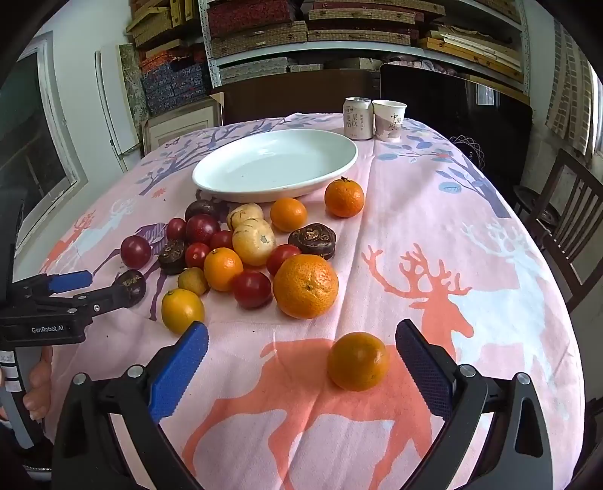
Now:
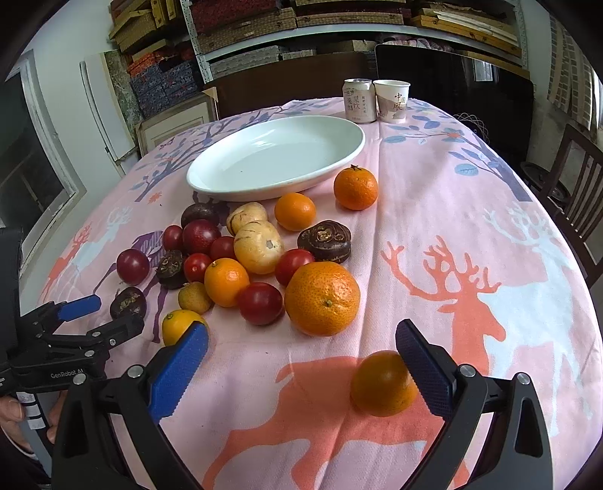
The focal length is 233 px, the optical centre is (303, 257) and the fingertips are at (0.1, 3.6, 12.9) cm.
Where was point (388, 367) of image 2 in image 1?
[361, 346]
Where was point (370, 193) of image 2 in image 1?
[356, 203]
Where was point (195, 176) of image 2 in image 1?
[199, 176]
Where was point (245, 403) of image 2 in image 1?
[231, 374]
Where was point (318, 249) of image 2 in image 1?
[306, 246]
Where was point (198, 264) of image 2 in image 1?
[199, 252]
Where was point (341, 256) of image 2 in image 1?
[325, 254]
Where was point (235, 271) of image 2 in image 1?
[232, 259]
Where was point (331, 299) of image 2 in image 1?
[313, 284]
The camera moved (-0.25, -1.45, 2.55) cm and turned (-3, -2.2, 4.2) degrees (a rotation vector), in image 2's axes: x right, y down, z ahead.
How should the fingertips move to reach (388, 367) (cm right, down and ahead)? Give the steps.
Same point in image 1: (361, 346)
Lens distortion: too large to triangulate
Depth by eye ≈ 10.2 cm
Right of the camera ≈ 4.3 cm
Down from the camera ≈ 5.6 cm
Offset = (right, down, depth) − fingertips = (4.3, 5.6, 10.2) − (0.1, 3.6, 12.9) = (4.2, 2.0, -2.7) cm
Would closing now pinch that exact spot? maybe
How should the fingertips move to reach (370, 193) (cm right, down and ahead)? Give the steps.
Same point in image 1: (356, 203)
Lens distortion: small
Without the rotation = (356, 203) rotated by (3, 2.2, -4.2) degrees = (362, 185)
Parallax in x = 362 − 370 = -8 px, too small to triangulate
Depth by eye ≈ 20.7 cm
Right of the camera ≈ 6.3 cm
Down from the camera ≈ -5.9 cm
Offset = (right, down, depth) − fingertips = (6.3, -5.9, 20.7) − (0.1, 3.6, 12.9) = (6.2, -9.5, 7.8) cm
Would closing now pinch that exact spot? no
